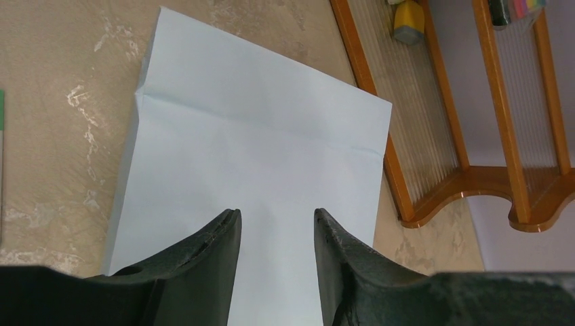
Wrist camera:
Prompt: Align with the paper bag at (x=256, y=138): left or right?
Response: Left.

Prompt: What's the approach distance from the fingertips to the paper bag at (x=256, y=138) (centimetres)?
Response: 7.4 centimetres.

